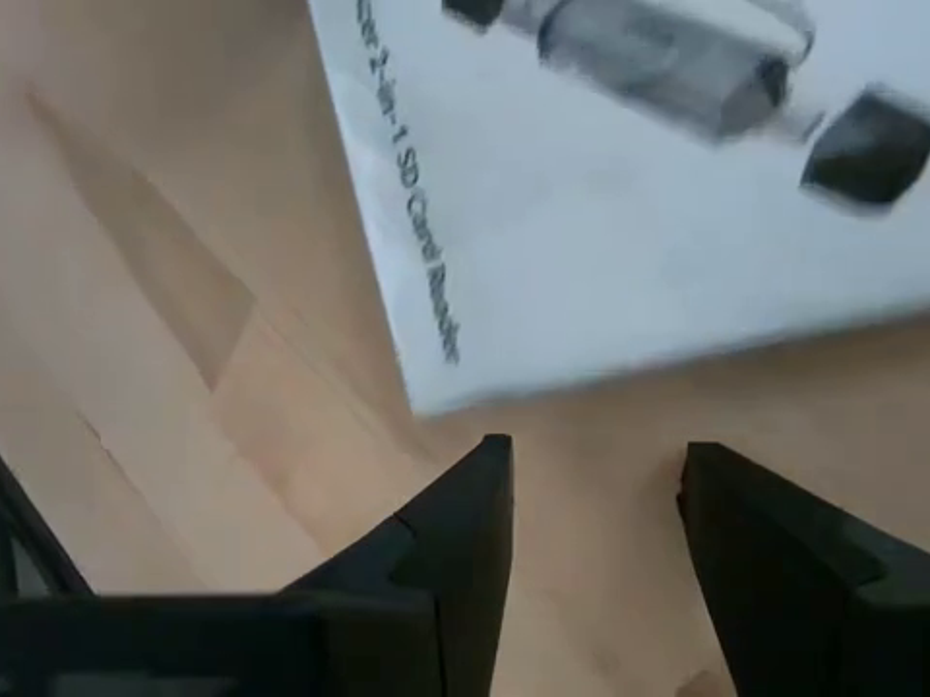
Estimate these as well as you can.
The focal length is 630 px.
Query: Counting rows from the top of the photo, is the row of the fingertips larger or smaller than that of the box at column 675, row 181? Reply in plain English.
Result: The row number is larger for the fingertips.
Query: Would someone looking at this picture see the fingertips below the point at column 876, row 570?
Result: No.
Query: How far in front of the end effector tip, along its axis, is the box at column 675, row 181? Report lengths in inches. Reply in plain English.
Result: The gripper's remaining advance to be level with the box at column 675, row 181 is 0.2 inches.
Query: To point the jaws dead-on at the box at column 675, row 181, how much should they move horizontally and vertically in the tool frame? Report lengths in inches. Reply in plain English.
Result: To line the gripper up with the box at column 675, row 181 in its own frame, it should move 0.4 inches to the right and 1.8 inches up.
